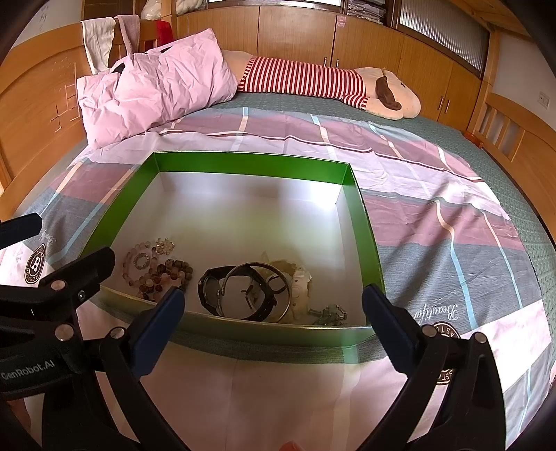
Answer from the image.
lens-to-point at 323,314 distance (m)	0.196
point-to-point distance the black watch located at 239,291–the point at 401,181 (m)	0.374
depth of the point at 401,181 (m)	0.377
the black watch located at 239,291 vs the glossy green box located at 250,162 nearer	black watch
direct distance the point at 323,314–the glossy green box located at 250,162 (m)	0.201
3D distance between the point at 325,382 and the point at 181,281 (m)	0.176
